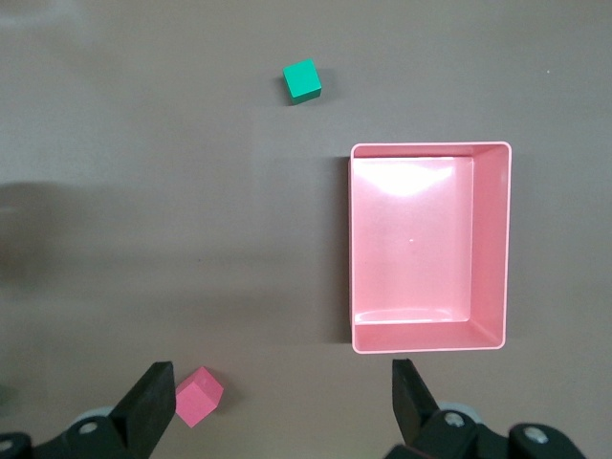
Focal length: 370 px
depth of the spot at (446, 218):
657 mm.
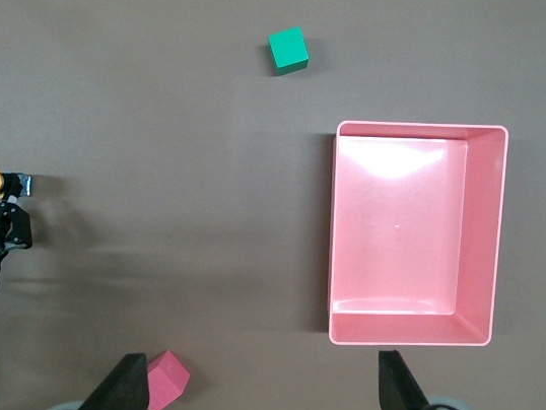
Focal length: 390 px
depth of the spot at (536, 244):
643 mm.
